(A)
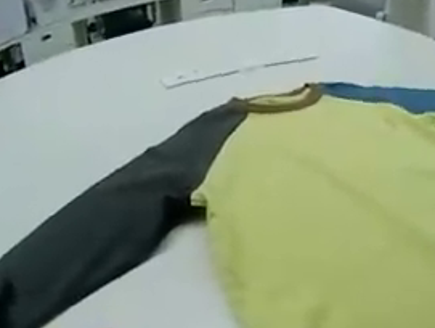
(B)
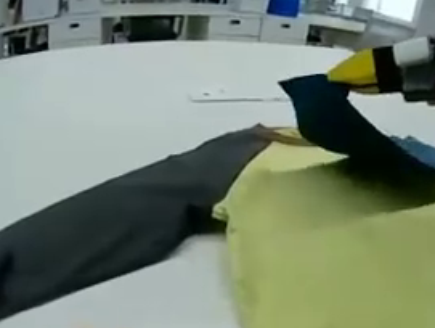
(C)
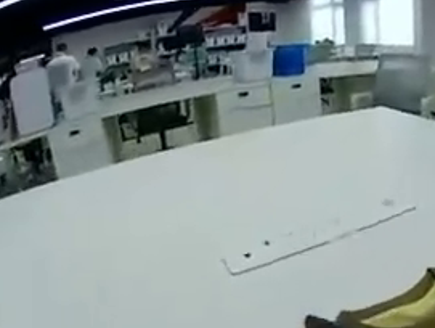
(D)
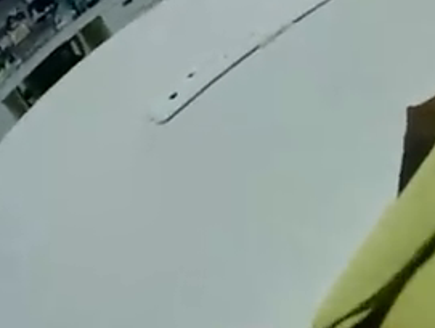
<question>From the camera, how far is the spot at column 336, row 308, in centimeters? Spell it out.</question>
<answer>eleven centimetres</answer>
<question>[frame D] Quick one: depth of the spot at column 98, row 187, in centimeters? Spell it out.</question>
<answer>thirty centimetres</answer>
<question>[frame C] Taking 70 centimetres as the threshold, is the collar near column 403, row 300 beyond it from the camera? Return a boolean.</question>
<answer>false</answer>
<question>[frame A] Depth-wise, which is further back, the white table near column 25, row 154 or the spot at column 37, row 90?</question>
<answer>the spot at column 37, row 90</answer>
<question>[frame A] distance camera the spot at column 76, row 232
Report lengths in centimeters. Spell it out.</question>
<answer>thirty centimetres</answer>
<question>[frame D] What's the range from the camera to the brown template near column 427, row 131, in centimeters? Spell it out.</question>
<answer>sixteen centimetres</answer>
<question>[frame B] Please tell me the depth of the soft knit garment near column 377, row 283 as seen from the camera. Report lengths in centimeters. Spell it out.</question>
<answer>twenty-four centimetres</answer>
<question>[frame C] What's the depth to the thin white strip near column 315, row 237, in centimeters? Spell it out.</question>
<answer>forty-three centimetres</answer>
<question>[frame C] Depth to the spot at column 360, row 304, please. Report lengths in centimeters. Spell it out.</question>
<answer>thirty centimetres</answer>
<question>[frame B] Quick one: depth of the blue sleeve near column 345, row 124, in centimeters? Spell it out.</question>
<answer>thirty-three centimetres</answer>
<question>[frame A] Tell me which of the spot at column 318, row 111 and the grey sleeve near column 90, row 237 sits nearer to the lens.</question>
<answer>the grey sleeve near column 90, row 237</answer>
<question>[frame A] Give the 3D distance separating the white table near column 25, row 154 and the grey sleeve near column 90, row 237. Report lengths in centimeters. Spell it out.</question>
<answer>twenty-six centimetres</answer>
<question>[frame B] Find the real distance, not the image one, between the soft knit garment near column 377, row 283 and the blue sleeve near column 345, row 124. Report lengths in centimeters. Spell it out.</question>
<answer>seventeen centimetres</answer>
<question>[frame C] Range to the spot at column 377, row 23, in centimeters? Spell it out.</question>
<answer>five hundred sixteen centimetres</answer>
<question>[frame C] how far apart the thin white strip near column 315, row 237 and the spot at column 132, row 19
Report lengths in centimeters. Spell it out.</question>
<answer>six hundred eighty-eight centimetres</answer>
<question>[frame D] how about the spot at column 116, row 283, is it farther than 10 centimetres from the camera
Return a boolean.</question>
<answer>true</answer>
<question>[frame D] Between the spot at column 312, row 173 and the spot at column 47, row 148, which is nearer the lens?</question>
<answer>the spot at column 312, row 173</answer>
